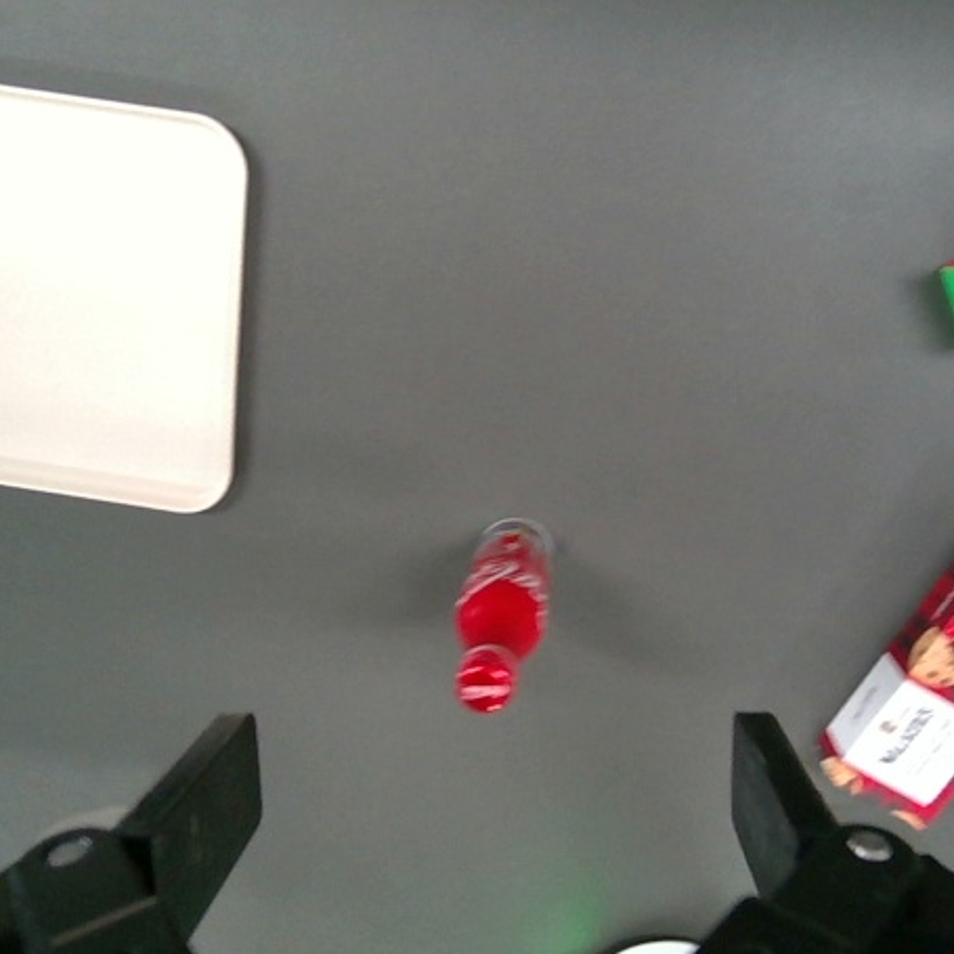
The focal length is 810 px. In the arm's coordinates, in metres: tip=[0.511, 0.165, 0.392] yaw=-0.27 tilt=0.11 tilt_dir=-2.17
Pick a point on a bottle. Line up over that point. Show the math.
Bottle: pixel (502, 602)
Where the gripper would land: (547, 390)
Gap right in the picture ≈ -0.024 m
Gap up in the picture ≈ -0.101 m
Picture right, in the arm's axes = (cos(yaw), sin(yaw)) = (cos(-0.27), sin(-0.27)) = (0.964, -0.267)
Picture up, in the arm's axes = (-sin(yaw), cos(yaw)) = (0.267, 0.964)
Move = gap right · picture right + gap up · picture up = -0.024 · (0.964, -0.267) + (-0.101) · (0.267, 0.964) = (-0.050, -0.091) m
Target = tip + move = (0.511, 0.165) + (-0.050, -0.091) = (0.461, 0.074) m
Length of the move = √((-0.050)² + (-0.091)²) = 0.104 m
Lined up before the move (within 0.02 m)? 0.104 ≥ 0.02, so no
